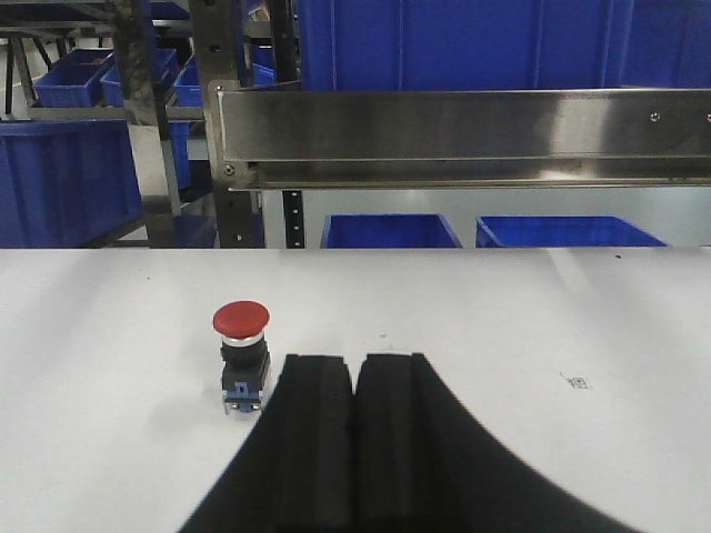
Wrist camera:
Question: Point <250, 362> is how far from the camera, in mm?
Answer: About 377 mm

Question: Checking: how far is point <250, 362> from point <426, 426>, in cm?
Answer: About 30.9 cm

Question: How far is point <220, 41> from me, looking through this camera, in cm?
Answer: About 64.0 cm

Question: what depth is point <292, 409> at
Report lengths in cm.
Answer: About 9.0 cm

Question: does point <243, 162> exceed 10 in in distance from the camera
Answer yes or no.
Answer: Yes

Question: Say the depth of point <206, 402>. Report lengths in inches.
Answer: About 15.7 in

